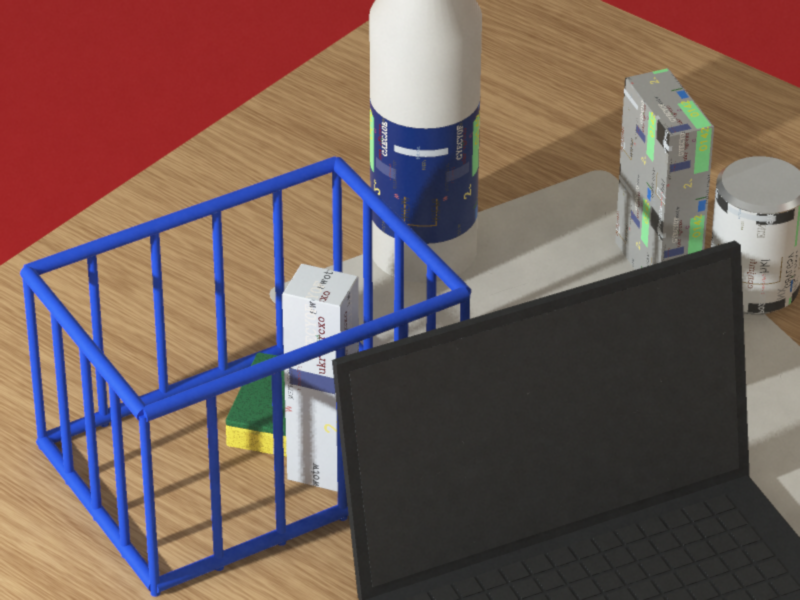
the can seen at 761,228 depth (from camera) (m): 2.44
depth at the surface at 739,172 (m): 2.47
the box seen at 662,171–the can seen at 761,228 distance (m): 0.09
